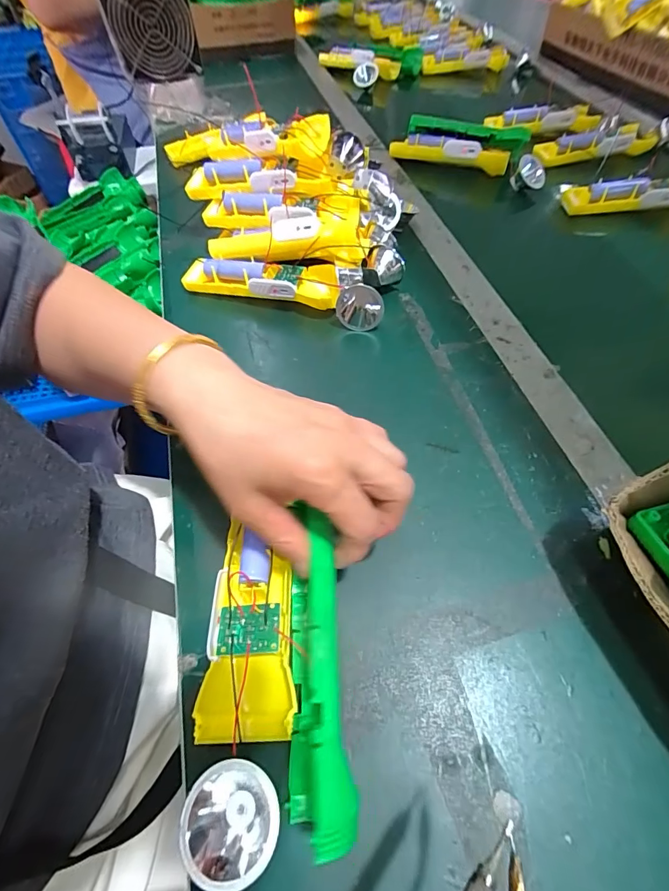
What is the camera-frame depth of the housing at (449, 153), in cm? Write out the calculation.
Opposite edges: (389, 144), (508, 165)
True size parallel to the image plane ≈ 17.4 cm
Size in pixels = √((508 - 389)² + (165 - 144)²) = 121 px
Focal length ≈ 400 px
Distance = focal length · true size / size in pixels = 400 · 17.4 / 121 = 57.5 cm
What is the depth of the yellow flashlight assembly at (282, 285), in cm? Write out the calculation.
Opposite edges: (190, 265), (384, 311)
True size parallel to the image plane ≈ 20.5 cm
Size in pixels = √((384 - 190)² + (311 - 265)²) = 199 px
Distance = focal length · true size / size in pixels = 400 · 20.5 / 199 = 41.2 cm
